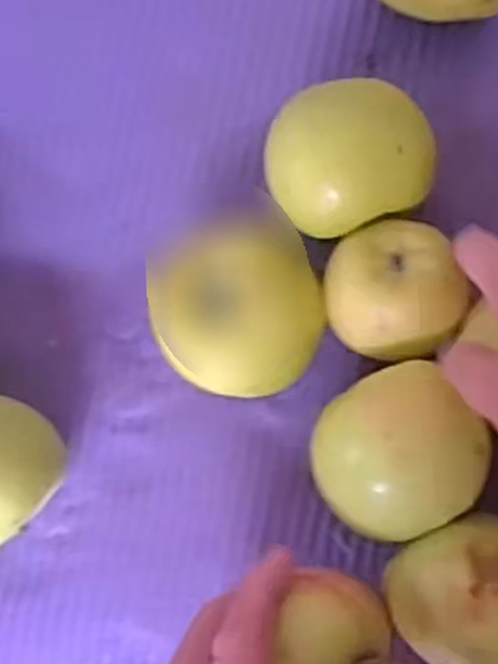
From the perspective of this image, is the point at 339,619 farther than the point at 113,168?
No

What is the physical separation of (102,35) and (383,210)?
162 mm

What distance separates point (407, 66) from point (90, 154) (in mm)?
146

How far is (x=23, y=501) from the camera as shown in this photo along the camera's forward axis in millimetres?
378

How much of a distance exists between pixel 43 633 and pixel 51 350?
124mm

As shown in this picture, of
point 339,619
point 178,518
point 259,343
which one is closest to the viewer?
point 339,619

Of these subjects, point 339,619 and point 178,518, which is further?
point 178,518

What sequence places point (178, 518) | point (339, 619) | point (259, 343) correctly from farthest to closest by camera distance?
point (178, 518) → point (259, 343) → point (339, 619)

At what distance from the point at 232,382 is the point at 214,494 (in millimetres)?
61

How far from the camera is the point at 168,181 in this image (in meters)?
0.422

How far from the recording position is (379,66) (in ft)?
1.331

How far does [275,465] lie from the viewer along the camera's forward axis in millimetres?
404

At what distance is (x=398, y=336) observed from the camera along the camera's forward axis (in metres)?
0.351

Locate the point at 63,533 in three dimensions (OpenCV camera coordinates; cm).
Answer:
(-8.1, 8.8, 41.7)

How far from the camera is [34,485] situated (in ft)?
1.255

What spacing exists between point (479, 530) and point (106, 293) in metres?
0.192

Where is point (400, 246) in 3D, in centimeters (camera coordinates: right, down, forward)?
(5.7, -3.2, 35.1)

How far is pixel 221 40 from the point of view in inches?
16.56

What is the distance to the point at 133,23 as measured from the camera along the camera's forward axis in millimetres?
430

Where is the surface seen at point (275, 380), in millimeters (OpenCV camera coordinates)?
(11, 20, 376)

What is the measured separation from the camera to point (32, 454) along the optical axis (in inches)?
15.21

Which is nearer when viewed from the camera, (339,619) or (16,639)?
(339,619)

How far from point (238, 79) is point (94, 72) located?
66mm
